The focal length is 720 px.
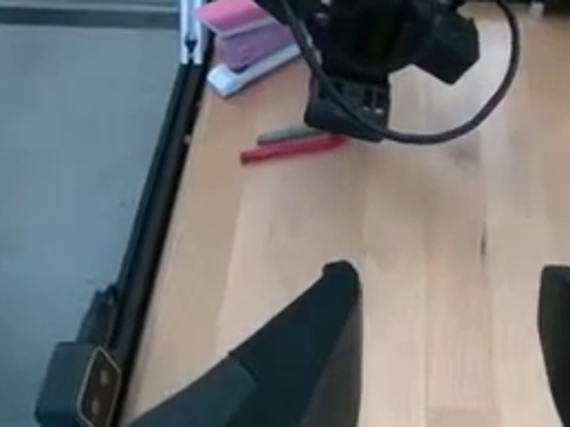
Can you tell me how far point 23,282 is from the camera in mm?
1469

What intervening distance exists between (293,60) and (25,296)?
3.246 feet

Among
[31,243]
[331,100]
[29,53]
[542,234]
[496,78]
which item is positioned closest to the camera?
[331,100]

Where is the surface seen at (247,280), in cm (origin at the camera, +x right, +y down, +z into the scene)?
(-2.5, 4.7, 52.0)

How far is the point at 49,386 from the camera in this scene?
16.71 inches

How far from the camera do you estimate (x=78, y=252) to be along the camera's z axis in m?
1.498

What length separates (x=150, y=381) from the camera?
483mm

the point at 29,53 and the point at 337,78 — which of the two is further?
the point at 29,53

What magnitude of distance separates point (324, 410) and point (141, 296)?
455mm

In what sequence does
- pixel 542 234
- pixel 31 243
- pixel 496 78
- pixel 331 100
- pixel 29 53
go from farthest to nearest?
pixel 29 53 → pixel 31 243 → pixel 496 78 → pixel 542 234 → pixel 331 100

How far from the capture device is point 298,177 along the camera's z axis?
0.571 metres

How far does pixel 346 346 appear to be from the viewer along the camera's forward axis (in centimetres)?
8.9

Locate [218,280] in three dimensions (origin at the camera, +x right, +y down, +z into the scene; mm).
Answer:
(-45, 47, 523)

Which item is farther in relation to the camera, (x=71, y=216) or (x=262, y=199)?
(x=71, y=216)

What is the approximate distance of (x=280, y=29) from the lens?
0.612m

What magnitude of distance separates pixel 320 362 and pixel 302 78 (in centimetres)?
57.5

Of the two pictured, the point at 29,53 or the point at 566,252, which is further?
the point at 29,53

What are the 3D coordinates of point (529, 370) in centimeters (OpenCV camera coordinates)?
(16.3, 10.5, 45.8)

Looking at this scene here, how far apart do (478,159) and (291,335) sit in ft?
1.674

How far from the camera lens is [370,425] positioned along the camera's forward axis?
44.9 cm

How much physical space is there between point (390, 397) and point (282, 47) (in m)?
0.321

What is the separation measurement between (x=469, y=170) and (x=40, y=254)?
3.748ft

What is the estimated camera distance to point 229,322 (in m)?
0.502
